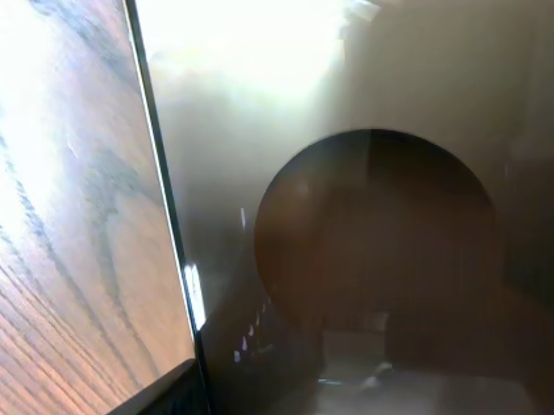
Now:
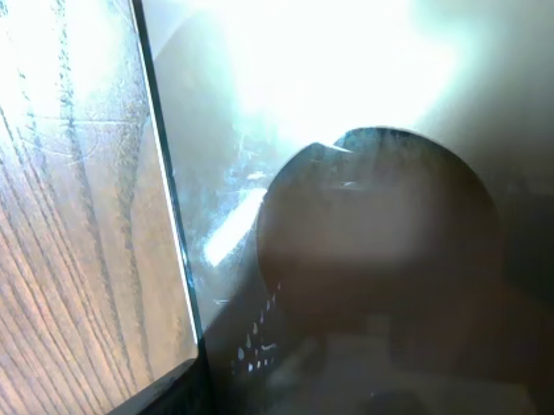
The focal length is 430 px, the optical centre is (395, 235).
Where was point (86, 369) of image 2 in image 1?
out of view
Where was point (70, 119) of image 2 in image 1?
[47, 245]
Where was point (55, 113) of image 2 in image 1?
[35, 245]
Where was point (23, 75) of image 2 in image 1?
[0, 226]
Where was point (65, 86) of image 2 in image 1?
[35, 222]
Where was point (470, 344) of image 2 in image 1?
moved
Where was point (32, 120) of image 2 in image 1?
[18, 256]
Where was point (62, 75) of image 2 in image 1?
[30, 215]
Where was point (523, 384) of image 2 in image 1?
moved
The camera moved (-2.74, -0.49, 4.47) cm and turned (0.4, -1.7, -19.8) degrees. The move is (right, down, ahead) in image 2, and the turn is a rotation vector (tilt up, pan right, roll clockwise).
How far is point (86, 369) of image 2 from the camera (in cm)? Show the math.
In image 1: out of view, so can't triangulate
Depth ≈ 23.4 cm
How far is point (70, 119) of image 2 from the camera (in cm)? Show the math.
In image 1: (47, 245)
Lens distortion: small
Without the rotation = (47, 245) rotated by (-0.4, 1.7, 19.8) degrees = (84, 134)
Shift in y = 134 - 119 = 15 px
Pixels from centre = 134 - 235 = -101 px
Depth = (focal length × move down - pixels from centre × move ahead) / shift = (430 × (-0.49) - (-101) × 4.47) / 15 = (-210.7 - (-451.47)) / 15 = 240.77 / 15 = 16.1 cm
